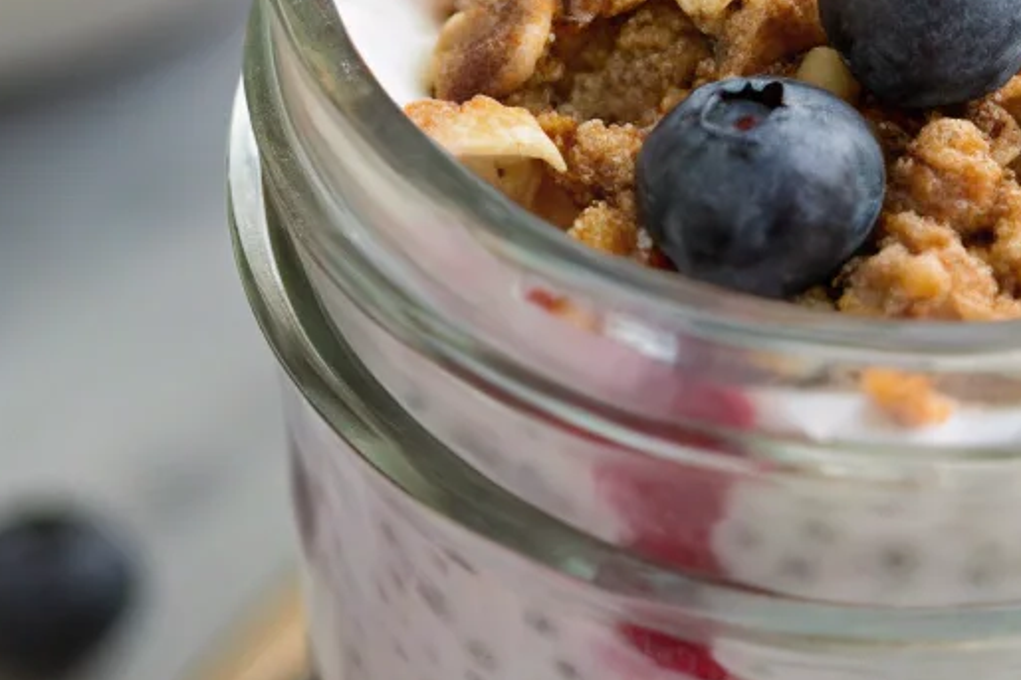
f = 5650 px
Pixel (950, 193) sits 31 centimetres from the camera.
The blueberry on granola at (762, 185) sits 30 centimetres from the camera.
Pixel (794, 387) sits 29 centimetres from the camera.
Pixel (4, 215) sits 46 centimetres from the camera.
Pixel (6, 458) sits 44 centimetres from the camera.
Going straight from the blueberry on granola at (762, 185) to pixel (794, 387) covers 1 centimetre.
